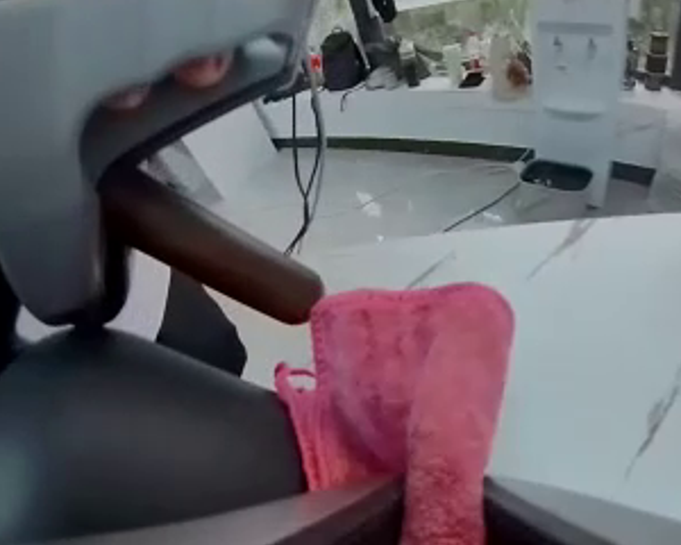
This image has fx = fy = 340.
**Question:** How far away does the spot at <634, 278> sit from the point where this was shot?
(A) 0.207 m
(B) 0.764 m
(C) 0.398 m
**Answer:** A

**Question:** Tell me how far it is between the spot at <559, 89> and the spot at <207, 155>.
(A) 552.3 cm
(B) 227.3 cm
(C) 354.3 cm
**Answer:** B

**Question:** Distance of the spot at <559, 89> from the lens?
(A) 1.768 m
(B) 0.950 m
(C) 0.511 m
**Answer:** B

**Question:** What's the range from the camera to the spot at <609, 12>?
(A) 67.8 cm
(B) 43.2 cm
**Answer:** A

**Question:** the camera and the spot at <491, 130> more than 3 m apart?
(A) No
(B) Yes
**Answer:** A

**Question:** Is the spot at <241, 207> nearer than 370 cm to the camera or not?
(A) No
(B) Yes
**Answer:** B

